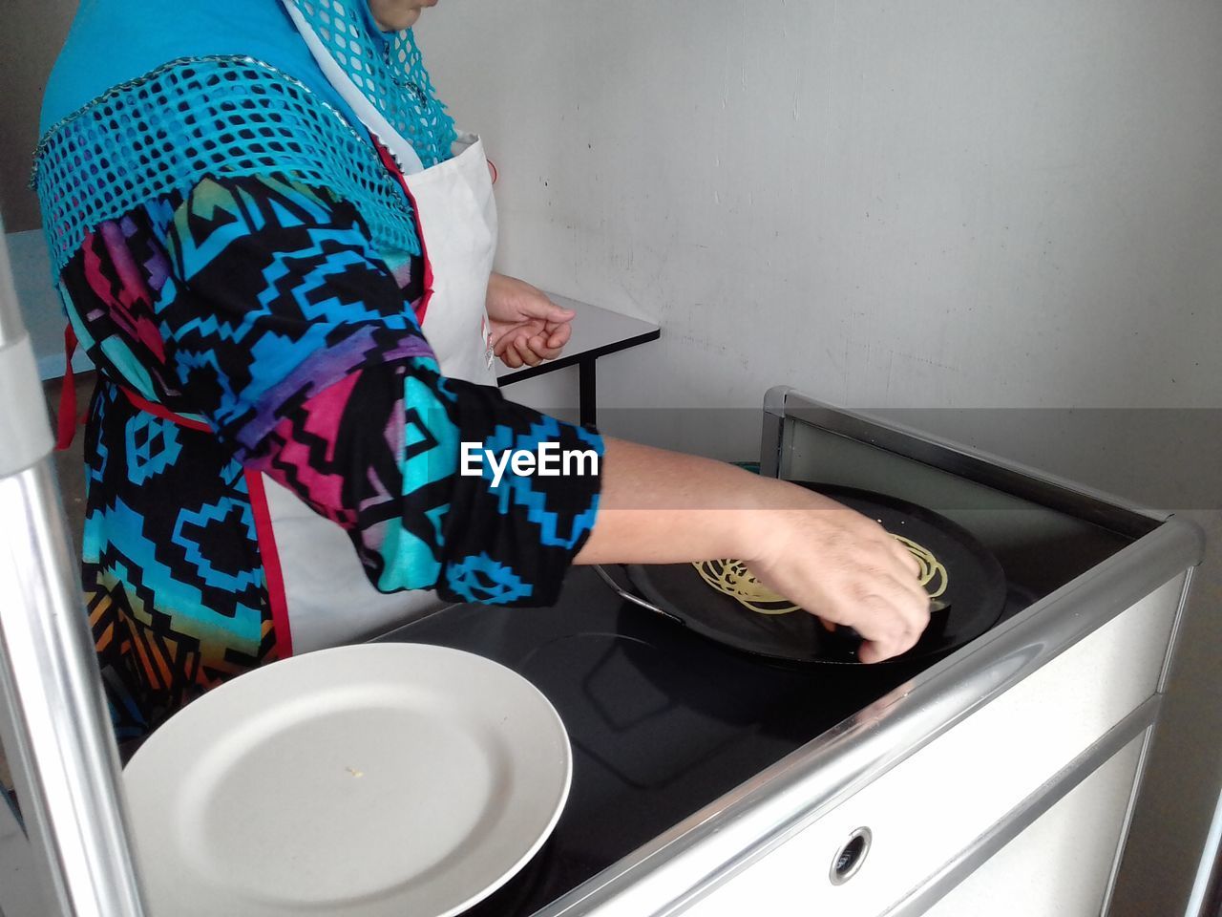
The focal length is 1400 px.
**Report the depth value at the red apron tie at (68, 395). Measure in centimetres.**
108.1 cm

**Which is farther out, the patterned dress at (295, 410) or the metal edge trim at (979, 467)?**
The metal edge trim

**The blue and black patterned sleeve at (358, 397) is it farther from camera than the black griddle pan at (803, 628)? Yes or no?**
No

